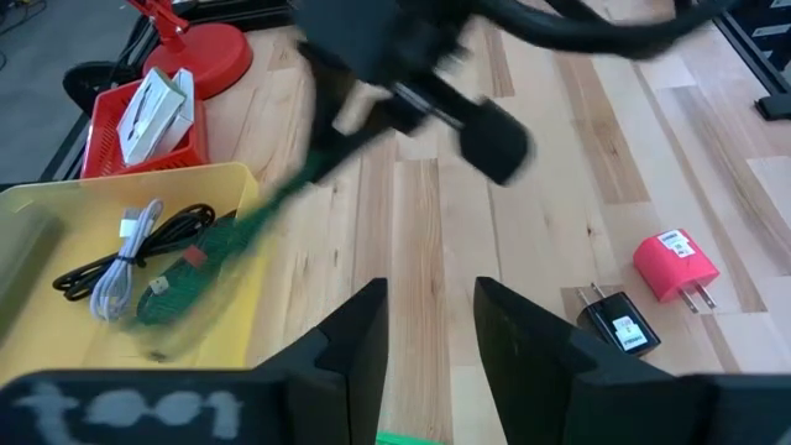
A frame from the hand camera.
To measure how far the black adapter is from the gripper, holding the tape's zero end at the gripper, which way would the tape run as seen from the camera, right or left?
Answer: right
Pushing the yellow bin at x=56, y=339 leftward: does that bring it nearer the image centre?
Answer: no
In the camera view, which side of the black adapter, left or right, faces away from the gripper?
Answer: right
